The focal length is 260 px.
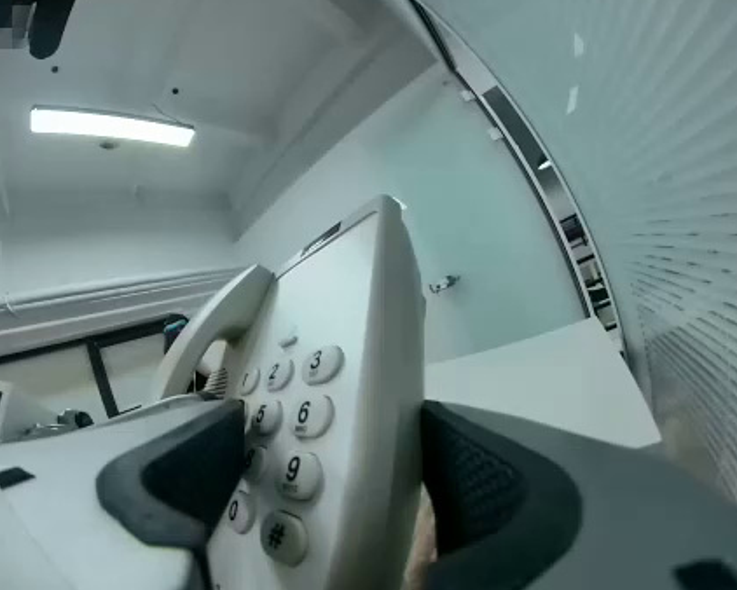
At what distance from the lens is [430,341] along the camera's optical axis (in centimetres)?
194.2

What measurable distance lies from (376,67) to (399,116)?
0.656 meters

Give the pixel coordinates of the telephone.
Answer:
(330,358)

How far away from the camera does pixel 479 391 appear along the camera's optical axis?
2.268 ft

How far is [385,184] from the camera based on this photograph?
186.5 centimetres

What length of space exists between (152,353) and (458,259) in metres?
3.041

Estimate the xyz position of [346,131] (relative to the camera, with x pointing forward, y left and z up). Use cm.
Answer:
(206.0, 16.3, 143.5)

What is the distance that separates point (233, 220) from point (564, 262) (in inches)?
135.44

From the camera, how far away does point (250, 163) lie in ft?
8.726

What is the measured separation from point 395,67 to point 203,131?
1811 millimetres

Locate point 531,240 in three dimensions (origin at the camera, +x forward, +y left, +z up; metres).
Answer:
(1.474, -0.995, 0.315)

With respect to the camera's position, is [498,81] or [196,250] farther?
[196,250]

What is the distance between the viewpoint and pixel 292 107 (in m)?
2.218

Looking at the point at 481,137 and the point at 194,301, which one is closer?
the point at 481,137

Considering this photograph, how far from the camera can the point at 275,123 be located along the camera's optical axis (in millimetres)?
2366

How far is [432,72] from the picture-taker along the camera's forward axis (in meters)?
1.485

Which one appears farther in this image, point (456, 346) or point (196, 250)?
point (196, 250)

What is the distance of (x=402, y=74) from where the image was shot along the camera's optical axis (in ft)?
5.581
